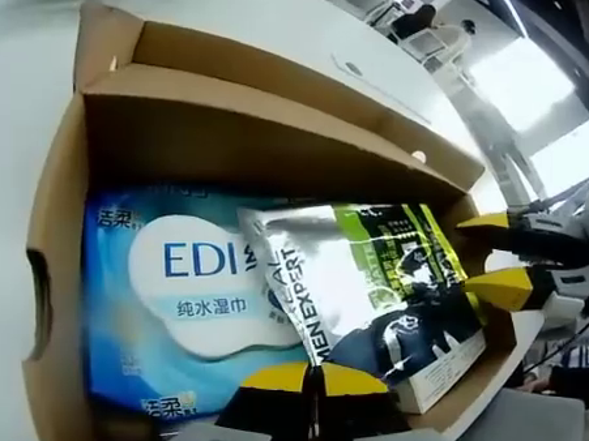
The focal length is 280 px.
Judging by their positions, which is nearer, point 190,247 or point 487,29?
point 190,247

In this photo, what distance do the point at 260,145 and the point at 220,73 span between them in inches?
5.66

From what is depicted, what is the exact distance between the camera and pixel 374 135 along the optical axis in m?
0.308

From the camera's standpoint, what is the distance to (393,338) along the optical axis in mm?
134

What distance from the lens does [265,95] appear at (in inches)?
8.99

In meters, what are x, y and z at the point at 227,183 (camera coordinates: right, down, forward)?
(-0.037, -0.021, 0.148)

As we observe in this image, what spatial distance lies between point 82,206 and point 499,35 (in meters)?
5.827

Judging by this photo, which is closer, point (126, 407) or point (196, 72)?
point (126, 407)

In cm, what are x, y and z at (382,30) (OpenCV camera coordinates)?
(93.3, -217.7, 246.0)

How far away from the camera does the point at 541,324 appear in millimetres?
520

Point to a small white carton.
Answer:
(447, 372)

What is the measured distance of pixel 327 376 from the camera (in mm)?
87

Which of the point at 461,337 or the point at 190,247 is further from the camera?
the point at 461,337

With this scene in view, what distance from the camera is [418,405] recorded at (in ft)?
0.377

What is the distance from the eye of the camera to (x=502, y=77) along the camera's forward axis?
10.390 feet

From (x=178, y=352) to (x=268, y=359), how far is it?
0.043 m

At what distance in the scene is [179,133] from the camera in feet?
0.355

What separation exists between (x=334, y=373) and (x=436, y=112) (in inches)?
30.94
